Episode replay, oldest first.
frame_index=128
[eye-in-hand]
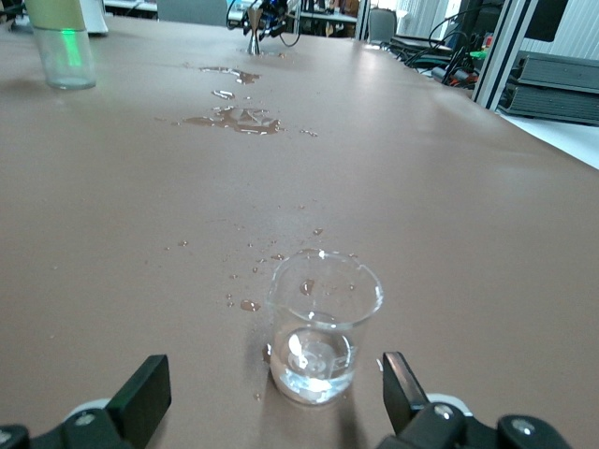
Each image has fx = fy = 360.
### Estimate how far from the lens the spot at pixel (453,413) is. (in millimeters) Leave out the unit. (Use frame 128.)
102

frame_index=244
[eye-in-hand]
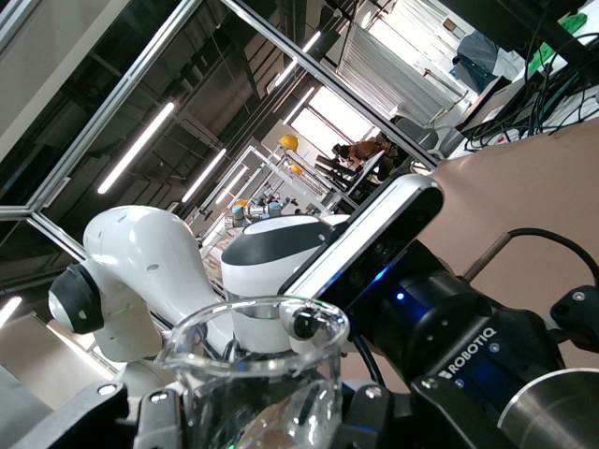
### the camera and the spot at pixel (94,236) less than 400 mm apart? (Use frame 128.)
Yep.

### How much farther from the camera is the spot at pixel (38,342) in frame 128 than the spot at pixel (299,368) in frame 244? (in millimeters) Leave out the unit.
88

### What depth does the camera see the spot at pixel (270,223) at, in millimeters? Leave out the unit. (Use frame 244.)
320

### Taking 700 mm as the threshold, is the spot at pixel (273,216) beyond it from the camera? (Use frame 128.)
Nope.

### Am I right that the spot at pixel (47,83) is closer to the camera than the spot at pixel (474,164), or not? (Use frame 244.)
Nope.

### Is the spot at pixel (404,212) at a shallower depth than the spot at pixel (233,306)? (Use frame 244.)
Nope.

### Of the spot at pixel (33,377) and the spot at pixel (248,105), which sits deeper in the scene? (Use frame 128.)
spot at pixel (248,105)

